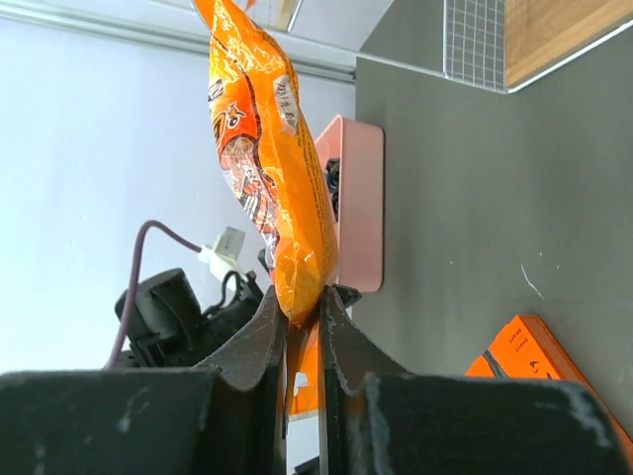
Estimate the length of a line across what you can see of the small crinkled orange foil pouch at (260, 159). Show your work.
Real span ≈ 3.3 cm
Edges: (222, 170), (314, 145)
Span in the image = √((314 - 222)² + (170 - 145)²) = 95 px
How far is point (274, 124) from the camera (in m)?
0.120
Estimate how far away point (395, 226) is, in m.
0.614
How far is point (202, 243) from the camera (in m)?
0.778
